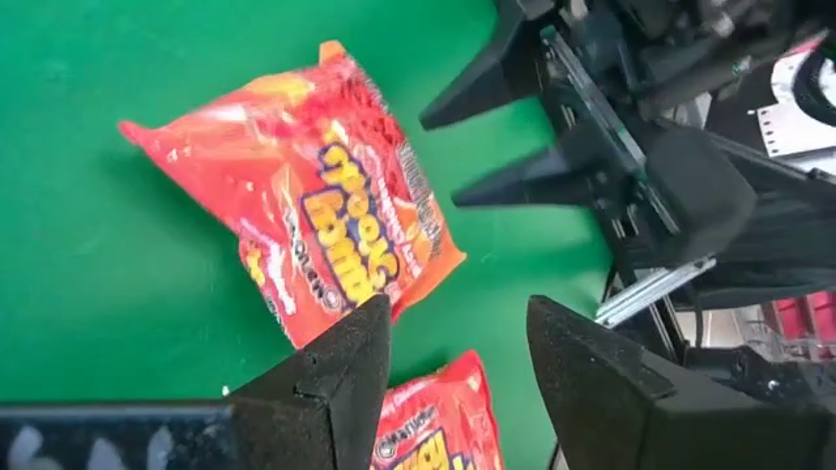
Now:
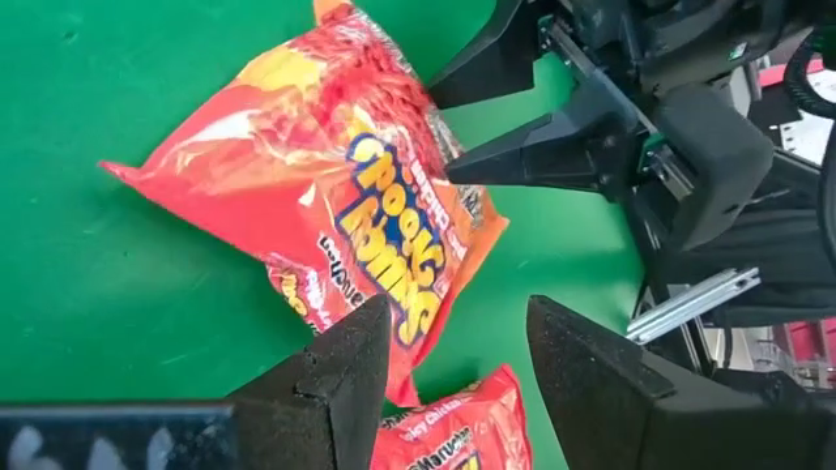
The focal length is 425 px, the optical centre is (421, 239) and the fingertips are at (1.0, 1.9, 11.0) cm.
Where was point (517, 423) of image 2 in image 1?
[482, 402]
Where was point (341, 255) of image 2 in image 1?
[302, 232]
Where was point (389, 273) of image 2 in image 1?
[344, 262]
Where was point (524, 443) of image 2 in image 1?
[489, 419]
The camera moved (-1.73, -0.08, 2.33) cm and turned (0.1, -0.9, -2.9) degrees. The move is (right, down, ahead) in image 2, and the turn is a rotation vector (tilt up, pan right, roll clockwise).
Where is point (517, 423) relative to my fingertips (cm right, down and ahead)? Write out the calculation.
Same point in image 1: (482, 402)
Lens distortion: small
Without the rotation = (482, 402) rotated by (-0.1, 0.9, 2.9) degrees = (480, 406)
Parallax in x = 480 - 517 = -37 px
Pixels from centre = 480 - 421 = 59 px
Depth = (focal length × move right - pixels from centre × move ahead) / parallax = (425 × (-1.73) - 59 × 2.33) / (-37) = (-735.25 - 137.47) / (-37) = -872.72 / (-37) = 23.6 cm
Right of the camera = (x - centre x) × depth / focal length = (517 - 421) × 23.6 / 425 = 5.3 cm
Down from the camera = (y - centre y) × depth / focal length = (423 - 239) × 23.6 / 425 = 10.2 cm
Offset = (right, down, depth) - fingertips = (5.3, 10.2, 23.6) - (1.0, 1.9, 11.0) = (4.3, 8.3, 12.6) cm
Would the fingertips close on that exact spot? no
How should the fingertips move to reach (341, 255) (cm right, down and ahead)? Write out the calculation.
Same point in image 1: (302, 232)
Lens distortion: small
Without the rotation = (302, 232) rotated by (-0.1, 0.9, 2.9) degrees = (310, 227)
Parallax in x = 310 - 341 = -31 px
Pixels from centre = 310 - 421 = -111 px
Depth = (focal length × move right - pixels from centre × move ahead) / parallax = (425 × (-1.73) - (-111) × 2.33) / (-31) = (-735.25 - (-258.63)) / (-31) = -476.62 / (-31) = 15.4 cm
Right of the camera = (x - centre x) × depth / focal length = (341 - 421) × 15.4 / 425 = -2.9 cm
Down from the camera = (y - centre y) × depth / focal length = (255 - 239) × 15.4 / 425 = 0.6 cm
Offset = (right, down, depth) - fingertips = (-2.9, 0.6, 15.4) - (1.0, 1.9, 11.0) = (-3.9, -1.3, 4.4) cm
Would the fingertips close on that exact spot? no
